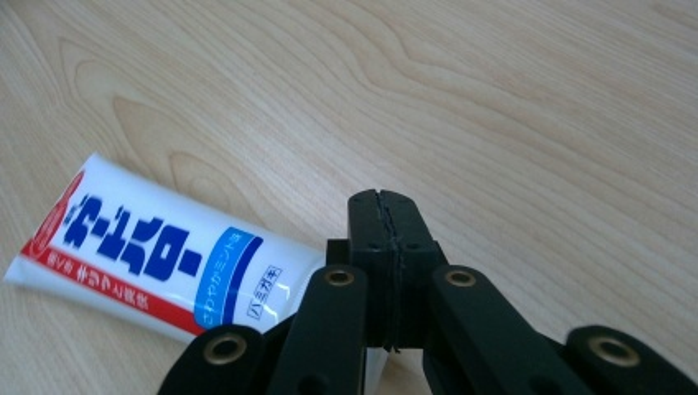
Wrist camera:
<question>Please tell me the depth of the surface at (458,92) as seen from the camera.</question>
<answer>17.0 centimeters</answer>
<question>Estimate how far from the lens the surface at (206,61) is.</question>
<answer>19.7 centimeters</answer>
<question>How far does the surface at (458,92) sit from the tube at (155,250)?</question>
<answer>14.5 centimeters</answer>
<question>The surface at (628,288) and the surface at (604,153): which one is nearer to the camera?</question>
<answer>the surface at (628,288)</answer>
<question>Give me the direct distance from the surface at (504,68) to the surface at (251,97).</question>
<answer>12.7 centimeters</answer>
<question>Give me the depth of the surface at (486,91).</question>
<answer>16.9 centimeters</answer>
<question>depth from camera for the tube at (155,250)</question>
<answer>12.5 centimeters</answer>
